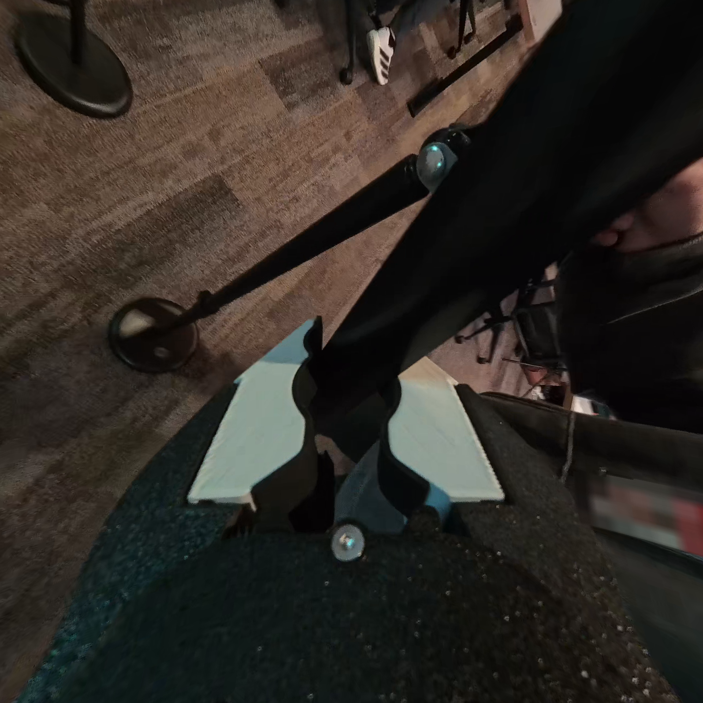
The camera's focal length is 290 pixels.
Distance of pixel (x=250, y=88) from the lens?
120.1 cm
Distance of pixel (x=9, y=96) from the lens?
76.6 cm
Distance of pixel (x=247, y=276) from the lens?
36.1 cm
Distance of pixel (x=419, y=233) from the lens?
8.0 cm
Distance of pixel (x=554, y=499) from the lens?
6.2 cm
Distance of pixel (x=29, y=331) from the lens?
78.2 cm
